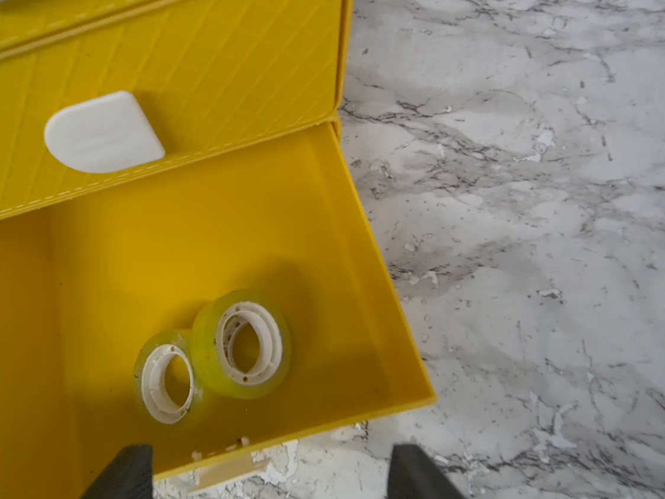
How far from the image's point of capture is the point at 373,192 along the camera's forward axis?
0.257m

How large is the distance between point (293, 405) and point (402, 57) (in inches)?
8.92

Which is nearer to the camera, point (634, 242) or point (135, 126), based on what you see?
point (135, 126)

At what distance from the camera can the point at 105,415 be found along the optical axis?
20.3 cm

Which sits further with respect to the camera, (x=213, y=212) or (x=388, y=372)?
(x=213, y=212)

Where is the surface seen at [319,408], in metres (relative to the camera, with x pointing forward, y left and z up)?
(0.213, 0.008, -0.078)

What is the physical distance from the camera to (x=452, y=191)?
0.260 m

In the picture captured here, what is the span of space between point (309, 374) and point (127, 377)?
0.103 m

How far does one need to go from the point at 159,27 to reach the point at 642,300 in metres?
0.263

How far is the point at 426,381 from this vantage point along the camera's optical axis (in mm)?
164

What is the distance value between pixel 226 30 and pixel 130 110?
0.040 meters

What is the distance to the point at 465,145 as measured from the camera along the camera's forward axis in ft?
0.887

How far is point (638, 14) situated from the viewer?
307mm

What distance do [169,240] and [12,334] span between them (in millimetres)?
96

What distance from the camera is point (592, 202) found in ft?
0.857

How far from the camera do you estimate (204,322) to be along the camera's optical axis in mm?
179

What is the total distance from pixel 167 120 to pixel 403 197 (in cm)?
15.5

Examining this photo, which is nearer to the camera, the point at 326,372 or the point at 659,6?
the point at 326,372

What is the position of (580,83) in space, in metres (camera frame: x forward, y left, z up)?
(0.287, -0.153, 0.098)

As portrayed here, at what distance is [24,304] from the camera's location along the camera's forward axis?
7.29 inches

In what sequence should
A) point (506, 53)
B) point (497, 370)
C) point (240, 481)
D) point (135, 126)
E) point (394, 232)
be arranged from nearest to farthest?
point (135, 126) → point (240, 481) → point (497, 370) → point (394, 232) → point (506, 53)

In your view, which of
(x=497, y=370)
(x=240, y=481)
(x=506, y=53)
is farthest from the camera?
(x=506, y=53)

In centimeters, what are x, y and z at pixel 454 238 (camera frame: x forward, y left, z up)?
(25.0, -6.8, 0.6)
